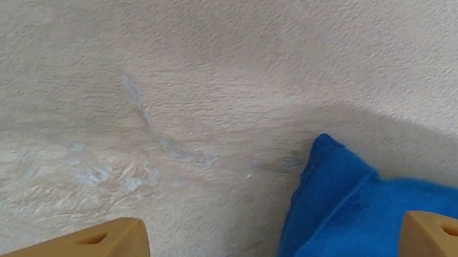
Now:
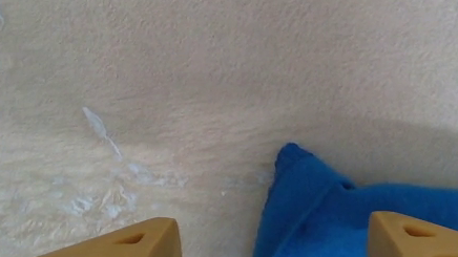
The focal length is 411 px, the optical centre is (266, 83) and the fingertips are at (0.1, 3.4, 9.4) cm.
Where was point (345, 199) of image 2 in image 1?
[372, 191]
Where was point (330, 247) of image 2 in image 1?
[354, 232]
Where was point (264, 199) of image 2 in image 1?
[293, 186]
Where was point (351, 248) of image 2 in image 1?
[371, 236]
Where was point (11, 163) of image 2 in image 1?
[27, 122]
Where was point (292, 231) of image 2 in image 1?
[325, 220]
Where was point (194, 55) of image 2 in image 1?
[247, 39]
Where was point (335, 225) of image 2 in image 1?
[359, 213]
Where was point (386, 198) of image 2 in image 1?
[408, 193]
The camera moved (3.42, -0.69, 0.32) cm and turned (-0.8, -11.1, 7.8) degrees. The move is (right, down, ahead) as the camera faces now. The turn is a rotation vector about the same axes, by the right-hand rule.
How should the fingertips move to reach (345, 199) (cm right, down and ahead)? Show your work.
In image 1: (372, 191)
Lens distortion: small
Without the rotation = (372, 191) rotated by (0.8, 11.1, -7.8) degrees = (477, 171)
Shift in x = 477 - 345 = 132 px
Pixels from centre = 477 - 266 = 211 px
Depth = (focal length * move right - pixels from centre * move ahead) / shift = (411 * 3.42 - 211 * 0.32) / 132 = (1405.62 - 67.52) / 132 = 1338.1 / 132 = 10.1 cm
Right of the camera = (x - centre x) * depth / focal length = (345 - 266) * 10.1 / 411 = 1.9 cm
Down from the camera = (y - centre y) * depth / focal length = (199 - 83) * 10.1 / 411 = 2.9 cm
From the fingertips = (right, down, depth) - fingertips = (1.9, 2.9, 10.1) - (0.1, 3.4, 9.4) = (1.8, -0.5, 0.7) cm
Would closing now pinch that exact spot? maybe
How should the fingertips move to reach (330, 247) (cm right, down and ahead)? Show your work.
In image 1: (354, 232)
Lens distortion: small
Without the rotation = (354, 232) rotated by (0.8, 11.1, -7.8) degrees = (462, 216)
Shift in x = 462 - 330 = 132 px
Pixels from centre = 462 - 266 = 196 px
Depth = (focal length * move right - pixels from centre * move ahead) / shift = (411 * 3.42 - 196 * 0.32) / 132 = (1405.62 - 62.72) / 132 = 1342.9 / 132 = 10.2 cm
Right of the camera = (x - centre x) * depth / focal length = (330 - 266) * 10.2 / 411 = 1.6 cm
Down from the camera = (y - centre y) * depth / focal length = (247 - 83) * 10.2 / 411 = 4.1 cm
From the fingertips = (right, down, depth) - fingertips = (1.6, 4.1, 10.2) - (0.1, 3.4, 9.4) = (1.5, 0.7, 0.8) cm
Would closing now pinch that exact spot? yes
